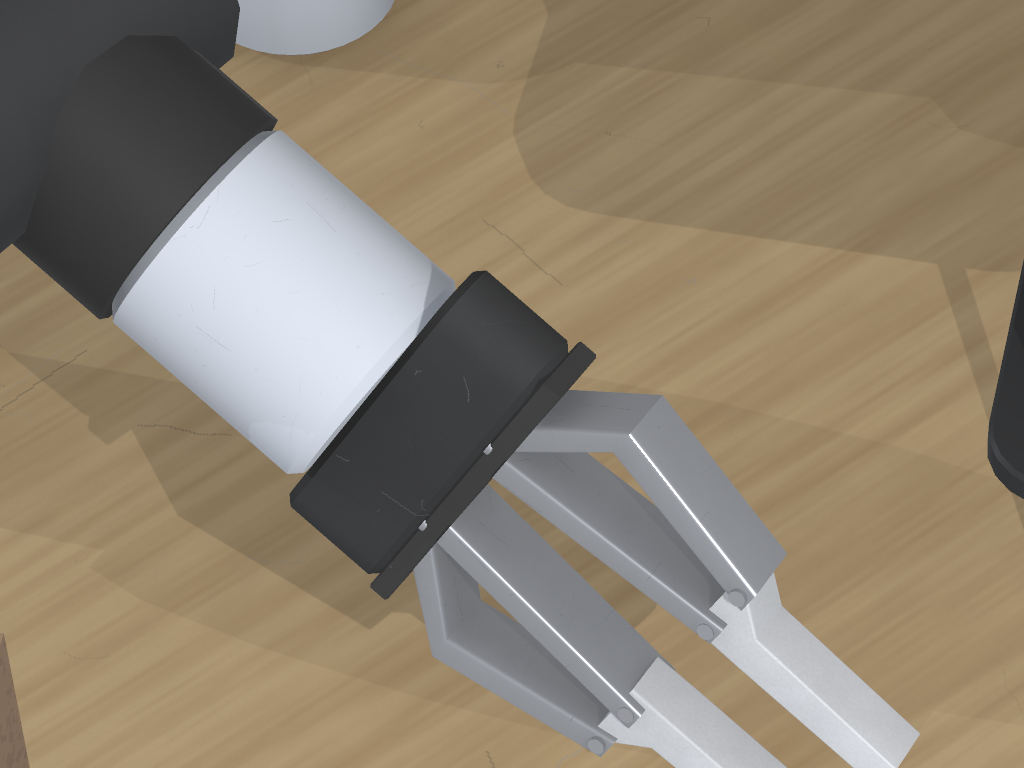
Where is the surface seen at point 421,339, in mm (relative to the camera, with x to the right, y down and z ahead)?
(-23, -11, 1052)

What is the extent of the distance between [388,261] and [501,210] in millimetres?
394

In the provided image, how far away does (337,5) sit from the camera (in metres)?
1.488

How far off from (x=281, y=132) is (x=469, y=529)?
0.370 ft

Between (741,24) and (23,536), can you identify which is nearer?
(23,536)

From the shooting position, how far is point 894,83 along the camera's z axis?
148.8 centimetres

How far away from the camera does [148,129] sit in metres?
1.049

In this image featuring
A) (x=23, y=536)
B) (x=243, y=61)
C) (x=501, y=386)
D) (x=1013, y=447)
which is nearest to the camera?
(x=1013, y=447)

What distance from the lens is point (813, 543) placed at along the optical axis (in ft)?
4.421

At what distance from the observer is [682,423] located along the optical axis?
41.52 inches

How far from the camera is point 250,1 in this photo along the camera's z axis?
4.873ft

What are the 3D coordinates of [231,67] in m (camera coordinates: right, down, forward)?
(-0.100, -0.113, 1.503)

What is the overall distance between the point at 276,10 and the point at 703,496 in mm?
484

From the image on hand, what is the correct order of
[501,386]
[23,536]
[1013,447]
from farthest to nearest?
[23,536]
[501,386]
[1013,447]

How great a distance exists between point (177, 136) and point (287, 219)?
34 millimetres

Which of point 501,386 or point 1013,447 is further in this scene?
point 501,386

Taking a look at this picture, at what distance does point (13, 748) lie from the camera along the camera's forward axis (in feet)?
3.951

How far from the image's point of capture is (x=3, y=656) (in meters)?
1.181

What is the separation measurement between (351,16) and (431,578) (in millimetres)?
446

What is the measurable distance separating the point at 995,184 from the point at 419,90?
20.7 cm

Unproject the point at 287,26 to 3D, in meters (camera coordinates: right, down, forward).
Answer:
(-0.080, -0.127, 1.491)

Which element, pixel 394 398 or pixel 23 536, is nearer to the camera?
pixel 394 398

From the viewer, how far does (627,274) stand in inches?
56.27
